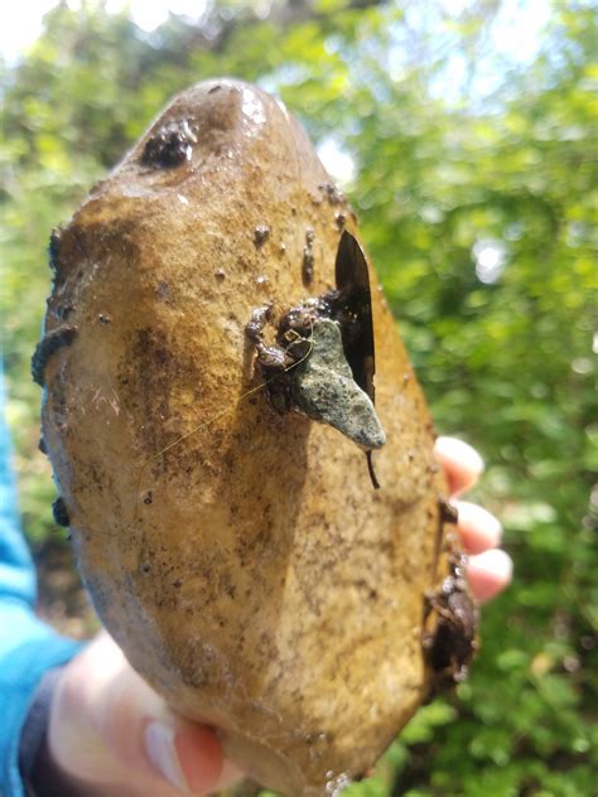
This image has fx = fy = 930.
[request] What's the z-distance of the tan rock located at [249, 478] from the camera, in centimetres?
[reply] 21.5cm
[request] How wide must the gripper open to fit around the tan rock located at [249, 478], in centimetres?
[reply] 8.5cm
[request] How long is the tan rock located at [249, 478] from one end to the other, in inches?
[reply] 6.3in
